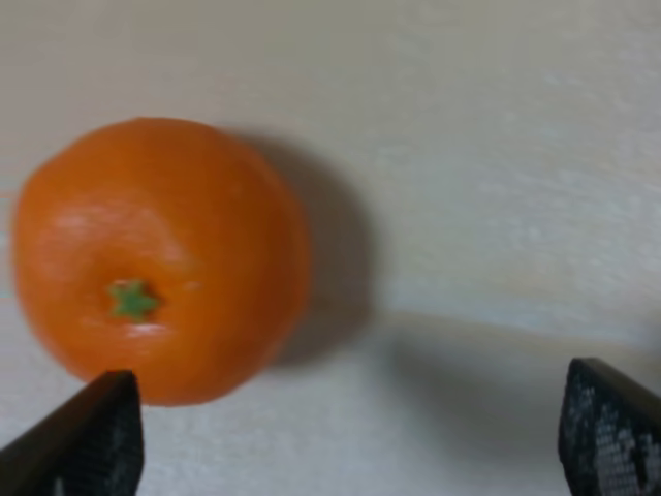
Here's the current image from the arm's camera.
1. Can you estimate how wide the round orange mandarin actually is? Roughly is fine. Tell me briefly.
Around 7 centimetres, I'd say.
